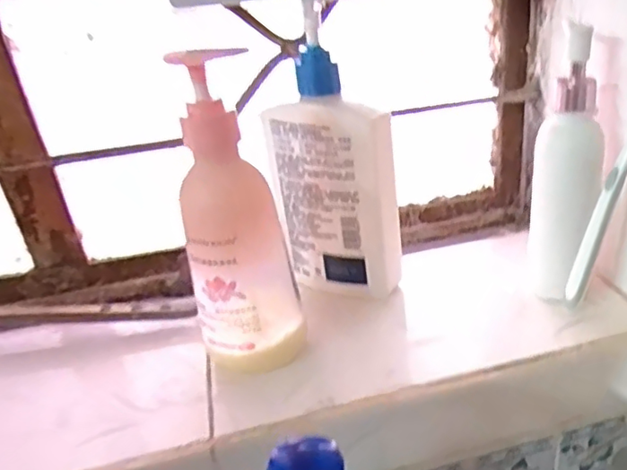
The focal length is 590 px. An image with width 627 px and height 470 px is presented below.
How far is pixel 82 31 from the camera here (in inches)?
17.99

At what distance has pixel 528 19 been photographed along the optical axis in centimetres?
47.8

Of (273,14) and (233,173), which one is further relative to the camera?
(273,14)

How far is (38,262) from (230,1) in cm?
25.1

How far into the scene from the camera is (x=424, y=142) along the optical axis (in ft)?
1.684

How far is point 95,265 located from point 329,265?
189 mm

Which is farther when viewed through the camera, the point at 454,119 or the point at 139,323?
the point at 454,119

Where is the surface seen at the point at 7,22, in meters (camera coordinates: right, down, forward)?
(-0.198, -0.140, 0.453)

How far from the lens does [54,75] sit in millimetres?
479

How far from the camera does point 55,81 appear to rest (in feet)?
1.583

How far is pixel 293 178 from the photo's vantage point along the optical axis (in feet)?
1.434

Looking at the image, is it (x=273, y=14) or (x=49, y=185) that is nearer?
(x=273, y=14)

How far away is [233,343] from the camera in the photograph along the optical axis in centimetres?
37.5

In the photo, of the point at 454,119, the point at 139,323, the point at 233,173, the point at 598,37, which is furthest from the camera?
the point at 454,119

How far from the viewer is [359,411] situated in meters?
0.348

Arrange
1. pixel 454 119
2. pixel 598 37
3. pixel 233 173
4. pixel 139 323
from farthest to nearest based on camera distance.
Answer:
pixel 454 119, pixel 139 323, pixel 598 37, pixel 233 173

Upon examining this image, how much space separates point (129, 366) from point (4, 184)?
0.154m

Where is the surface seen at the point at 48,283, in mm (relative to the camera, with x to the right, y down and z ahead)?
(-202, 40, 510)

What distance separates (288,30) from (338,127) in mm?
90

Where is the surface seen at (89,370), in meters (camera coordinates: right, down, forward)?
(-0.162, 0.102, 0.472)

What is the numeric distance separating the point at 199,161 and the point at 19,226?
20.6 centimetres

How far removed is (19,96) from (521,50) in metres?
0.381

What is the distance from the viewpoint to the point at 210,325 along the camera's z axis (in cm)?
37.3
